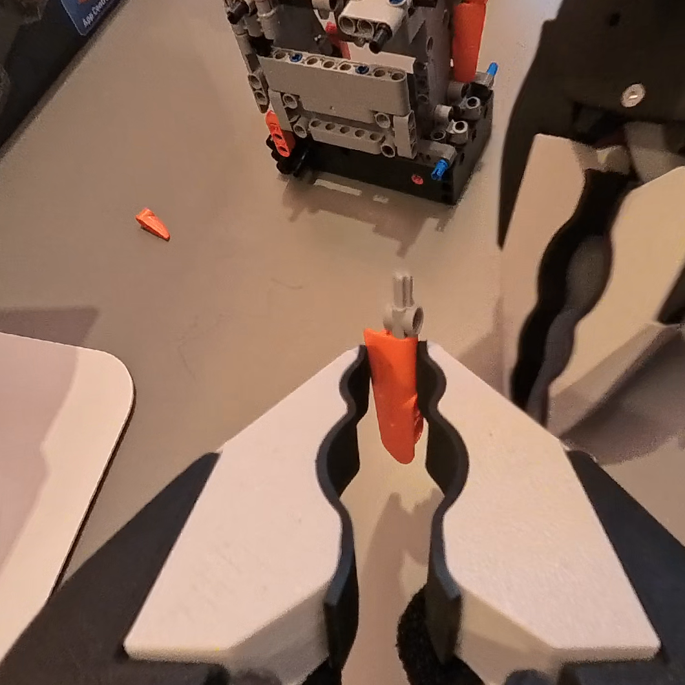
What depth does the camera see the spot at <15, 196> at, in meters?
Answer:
about 0.355 meters
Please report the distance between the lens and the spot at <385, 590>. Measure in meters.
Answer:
about 0.198 meters
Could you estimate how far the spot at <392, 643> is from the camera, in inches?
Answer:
about 7.4 inches
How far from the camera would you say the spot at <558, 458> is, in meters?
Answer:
about 0.087 meters
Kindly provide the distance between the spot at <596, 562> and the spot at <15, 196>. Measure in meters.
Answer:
about 0.387 meters
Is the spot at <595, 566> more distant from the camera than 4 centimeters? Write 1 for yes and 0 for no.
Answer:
1
